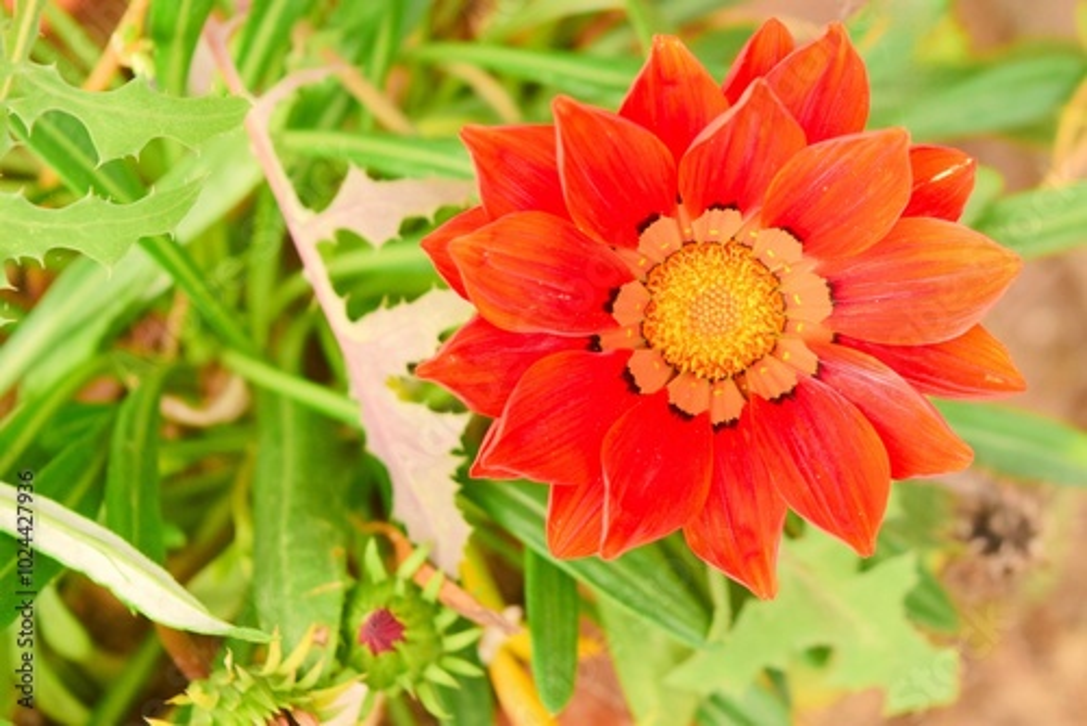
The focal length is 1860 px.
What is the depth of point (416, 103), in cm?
34.4
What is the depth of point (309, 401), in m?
0.288
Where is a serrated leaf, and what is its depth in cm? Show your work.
Location: (385, 335)
Edges: (303, 74), (455, 570)
Size in the image = √((455 - 303)² + (570 - 74)²) = 519 px
True size ≈ 7.4 cm
Depth = focal length × true size / size in the image = 1860 × 7.4 / 519 = 26.5 cm
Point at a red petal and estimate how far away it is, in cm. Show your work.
Location: (918, 283)
Edges: (835, 305), (1018, 257)
Size in the image = √((1018 - 835)² + (305 - 257)²) = 189 px
True size ≈ 2.4 cm
Depth = focal length × true size / size in the image = 1860 × 2.4 / 189 = 23.6 cm
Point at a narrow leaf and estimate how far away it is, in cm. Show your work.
Location: (298, 522)
Edges: (290, 401), (314, 655)
Size in the image = √((314 - 290)² + (655 - 401)²) = 255 px
True size ≈ 3.8 cm
Depth = focal length × true size / size in the image = 1860 × 3.8 / 255 = 27.7 cm
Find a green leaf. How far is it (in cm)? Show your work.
Location: (835, 627)
Edges: (683, 664), (955, 653)
Size in the image = √((955 - 683)² + (664 - 653)²) = 272 px
True size ≈ 4.5 cm
Depth = focal length × true size / size in the image = 1860 × 4.5 / 272 = 30.8 cm
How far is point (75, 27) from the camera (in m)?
0.290
